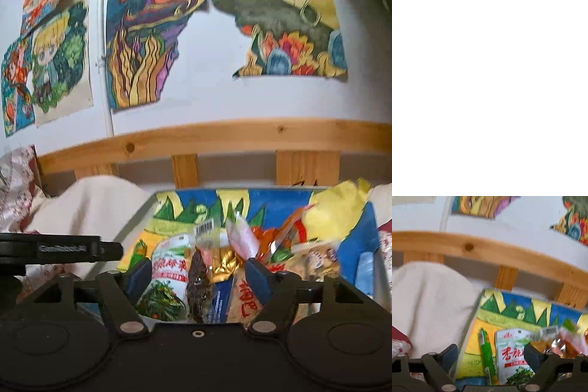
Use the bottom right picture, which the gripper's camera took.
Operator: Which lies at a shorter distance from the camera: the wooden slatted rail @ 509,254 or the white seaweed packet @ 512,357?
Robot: The white seaweed packet is nearer the lens.
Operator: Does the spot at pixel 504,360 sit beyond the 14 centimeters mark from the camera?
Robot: yes
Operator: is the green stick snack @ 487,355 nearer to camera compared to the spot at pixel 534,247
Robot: yes
